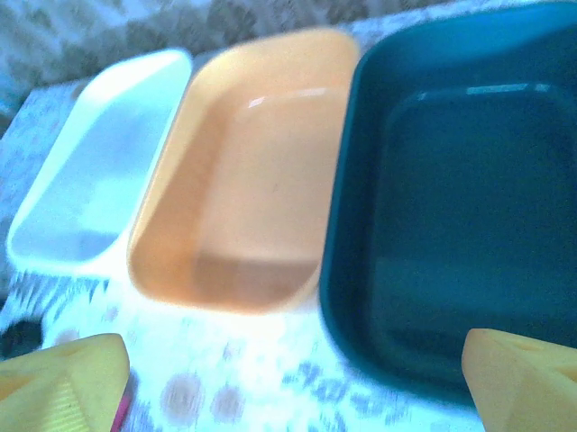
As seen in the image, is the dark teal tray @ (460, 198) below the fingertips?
no
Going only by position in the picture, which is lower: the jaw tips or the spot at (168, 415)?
the spot at (168, 415)
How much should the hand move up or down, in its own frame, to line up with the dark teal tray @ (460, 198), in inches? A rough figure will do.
1 inch down
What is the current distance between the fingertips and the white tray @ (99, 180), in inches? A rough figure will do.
~16 inches
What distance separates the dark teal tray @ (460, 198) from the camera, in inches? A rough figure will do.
~10 inches
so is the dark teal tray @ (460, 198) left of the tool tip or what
no
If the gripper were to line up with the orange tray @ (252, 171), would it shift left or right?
left
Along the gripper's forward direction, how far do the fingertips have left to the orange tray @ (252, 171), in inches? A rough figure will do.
~10 inches
